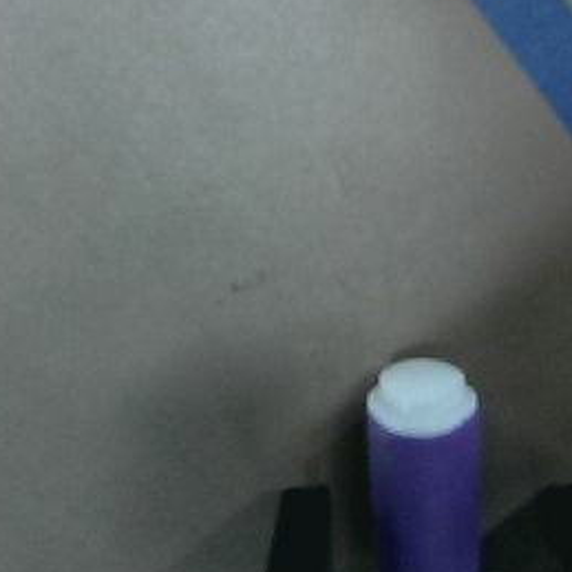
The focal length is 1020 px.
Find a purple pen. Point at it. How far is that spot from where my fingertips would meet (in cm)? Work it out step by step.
Where the fingertips would meet: pixel (447, 547), depth ≈ 16.0 cm
Purple pen: pixel (422, 407), depth ≈ 14.1 cm
Ahead = object depth - fingertip depth = 14.1 - 16.0 = -1.9 cm
Right of the fingertips ≈ -0.5 cm
Down from the fingertips ≈ -2.6 cm
Distance = sqrt(ahead^2 + right^2 + down^2) = sqrt((-1.9)^2 + (-0.5)^2 + (-2.6)^2) = 3.3 cm
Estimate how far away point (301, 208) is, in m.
0.15
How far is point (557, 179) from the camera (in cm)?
14.4
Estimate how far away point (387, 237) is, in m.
0.15
